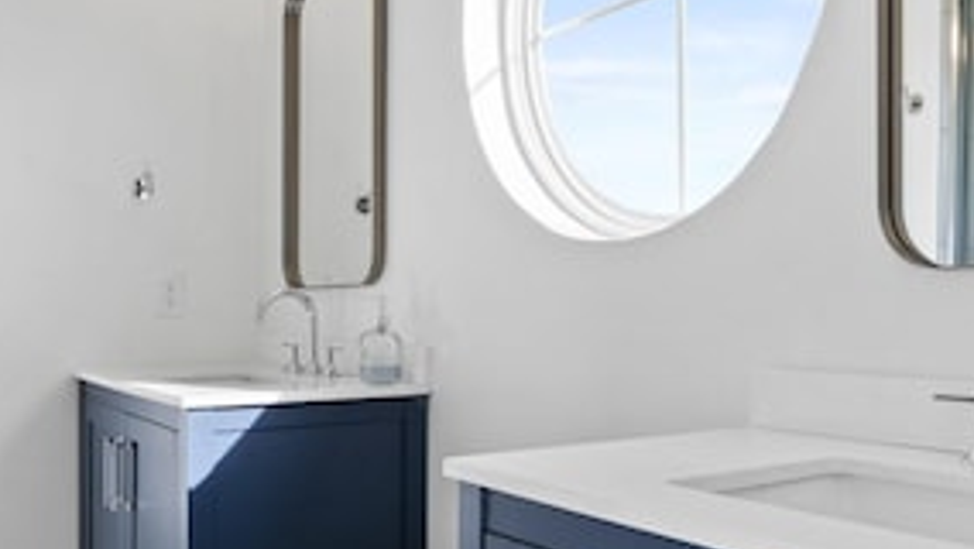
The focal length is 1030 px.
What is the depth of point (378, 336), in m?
2.393
